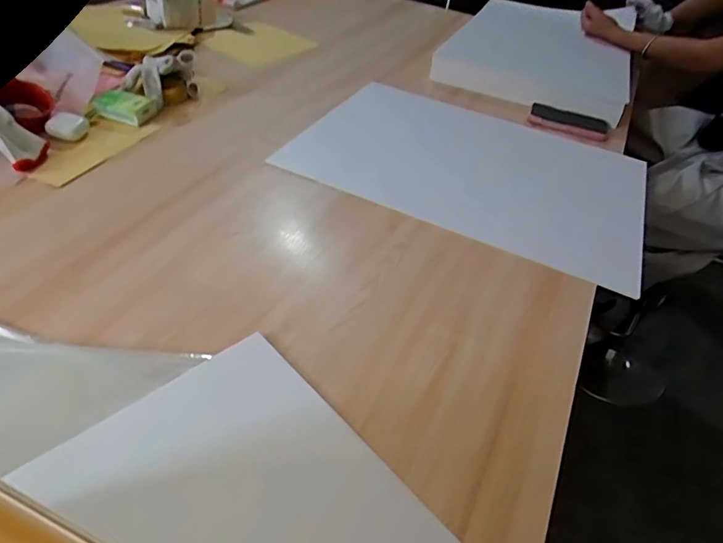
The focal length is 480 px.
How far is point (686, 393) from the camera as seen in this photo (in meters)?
1.555

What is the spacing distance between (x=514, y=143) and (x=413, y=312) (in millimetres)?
635

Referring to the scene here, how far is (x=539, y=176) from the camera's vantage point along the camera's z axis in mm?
1049

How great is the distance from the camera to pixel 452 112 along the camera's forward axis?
102.4cm

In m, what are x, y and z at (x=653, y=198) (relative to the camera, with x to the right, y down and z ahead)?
(0.605, -0.150, 0.984)

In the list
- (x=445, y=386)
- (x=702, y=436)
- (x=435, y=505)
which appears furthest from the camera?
(x=702, y=436)

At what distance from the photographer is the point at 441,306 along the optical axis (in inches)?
21.08

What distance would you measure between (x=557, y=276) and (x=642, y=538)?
0.923 meters

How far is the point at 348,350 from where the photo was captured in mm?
485

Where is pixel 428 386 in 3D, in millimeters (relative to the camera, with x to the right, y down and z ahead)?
(68, 116, 480)

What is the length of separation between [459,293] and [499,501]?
0.737ft

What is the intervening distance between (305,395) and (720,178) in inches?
40.21

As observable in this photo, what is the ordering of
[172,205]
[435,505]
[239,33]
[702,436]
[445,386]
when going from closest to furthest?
[435,505] → [445,386] → [172,205] → [239,33] → [702,436]

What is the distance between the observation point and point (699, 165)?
1.027 metres

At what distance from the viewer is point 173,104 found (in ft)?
2.736

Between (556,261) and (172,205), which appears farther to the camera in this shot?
(556,261)

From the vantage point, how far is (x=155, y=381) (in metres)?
0.428

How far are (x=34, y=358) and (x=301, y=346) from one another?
231 millimetres

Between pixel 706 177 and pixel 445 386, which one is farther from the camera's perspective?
pixel 706 177

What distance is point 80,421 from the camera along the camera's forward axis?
0.399m

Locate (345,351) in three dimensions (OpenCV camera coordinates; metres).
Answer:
(-0.017, 0.081, 0.484)

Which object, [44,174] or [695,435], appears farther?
[695,435]

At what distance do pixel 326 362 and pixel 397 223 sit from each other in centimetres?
24.4
